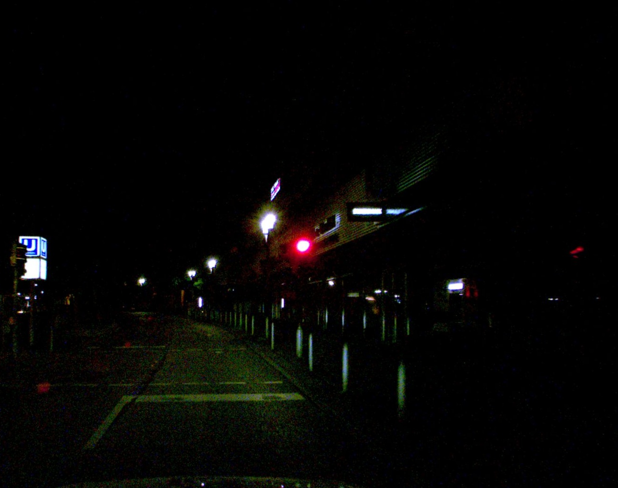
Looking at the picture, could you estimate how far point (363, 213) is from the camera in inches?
465

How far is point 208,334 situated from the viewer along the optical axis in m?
20.6

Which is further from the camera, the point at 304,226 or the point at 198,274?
the point at 198,274

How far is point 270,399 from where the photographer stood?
6.94 metres

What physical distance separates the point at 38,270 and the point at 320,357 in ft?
32.5

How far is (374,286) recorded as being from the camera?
1733cm

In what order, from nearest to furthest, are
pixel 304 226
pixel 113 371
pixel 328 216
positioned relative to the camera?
pixel 113 371 → pixel 328 216 → pixel 304 226

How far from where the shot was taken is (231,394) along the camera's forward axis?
7.27m

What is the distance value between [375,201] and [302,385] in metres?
5.57

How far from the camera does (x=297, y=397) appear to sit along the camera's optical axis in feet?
23.7

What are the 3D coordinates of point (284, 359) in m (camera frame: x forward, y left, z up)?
(11.42, 0.59, -2.83)

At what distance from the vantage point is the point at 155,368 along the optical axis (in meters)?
9.99

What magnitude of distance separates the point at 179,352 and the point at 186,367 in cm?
312

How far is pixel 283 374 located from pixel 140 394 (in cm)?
327

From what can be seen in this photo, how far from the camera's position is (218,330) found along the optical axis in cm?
2371

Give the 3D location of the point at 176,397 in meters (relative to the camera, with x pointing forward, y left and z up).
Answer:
(6.87, 2.07, -2.39)

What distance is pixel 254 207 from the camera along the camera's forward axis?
40303 mm

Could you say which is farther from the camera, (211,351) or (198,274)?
(198,274)

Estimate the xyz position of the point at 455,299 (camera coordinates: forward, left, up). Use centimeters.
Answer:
(1167, -327, -132)

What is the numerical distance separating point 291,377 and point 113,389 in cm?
338

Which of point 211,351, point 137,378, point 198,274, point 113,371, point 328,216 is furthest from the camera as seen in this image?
point 198,274

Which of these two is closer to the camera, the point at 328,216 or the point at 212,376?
the point at 212,376

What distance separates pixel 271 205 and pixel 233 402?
2341cm
